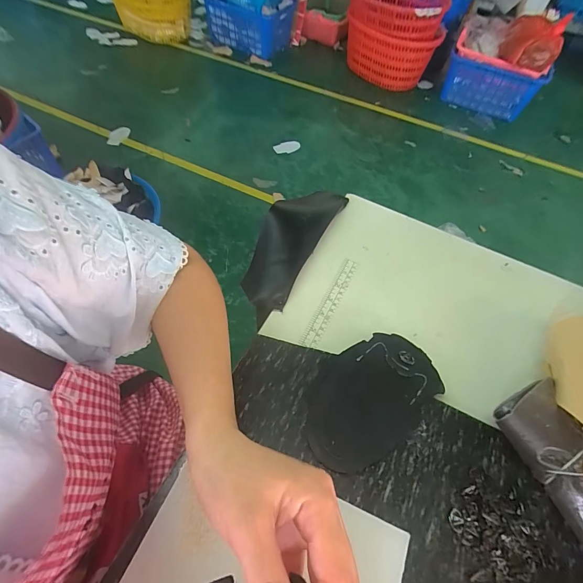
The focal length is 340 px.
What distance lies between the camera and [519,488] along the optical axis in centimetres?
32.6

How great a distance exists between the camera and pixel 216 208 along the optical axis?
1.386 meters

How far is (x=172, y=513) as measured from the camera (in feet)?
0.918

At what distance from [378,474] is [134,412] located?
1.013 ft

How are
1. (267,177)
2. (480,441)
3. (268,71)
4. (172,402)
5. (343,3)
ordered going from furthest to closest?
(343,3), (268,71), (267,177), (172,402), (480,441)

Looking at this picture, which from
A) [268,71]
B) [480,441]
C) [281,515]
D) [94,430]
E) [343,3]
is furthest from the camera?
[343,3]

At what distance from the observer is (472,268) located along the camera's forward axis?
48.7cm

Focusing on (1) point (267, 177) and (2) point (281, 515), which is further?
(1) point (267, 177)

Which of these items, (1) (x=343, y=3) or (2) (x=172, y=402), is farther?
(1) (x=343, y=3)

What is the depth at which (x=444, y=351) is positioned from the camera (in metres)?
0.421

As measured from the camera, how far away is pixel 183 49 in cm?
180.4

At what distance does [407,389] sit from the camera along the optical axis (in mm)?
356

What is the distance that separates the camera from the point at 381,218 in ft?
1.717

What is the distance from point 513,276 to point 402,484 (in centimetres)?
33.6

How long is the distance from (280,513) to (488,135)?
255.2 centimetres

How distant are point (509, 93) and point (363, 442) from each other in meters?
2.489

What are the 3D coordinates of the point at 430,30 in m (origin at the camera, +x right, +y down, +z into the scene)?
(0.816, -1.528, 2.007)

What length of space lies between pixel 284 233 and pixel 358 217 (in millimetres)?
140

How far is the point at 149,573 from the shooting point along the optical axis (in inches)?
10.15

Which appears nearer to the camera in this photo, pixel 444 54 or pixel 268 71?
pixel 268 71

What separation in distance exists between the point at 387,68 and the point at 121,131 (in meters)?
1.583

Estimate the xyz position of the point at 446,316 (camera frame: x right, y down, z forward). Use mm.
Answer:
(201, 32, 442)

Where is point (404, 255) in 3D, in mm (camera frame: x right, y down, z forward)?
(160, -51, 487)
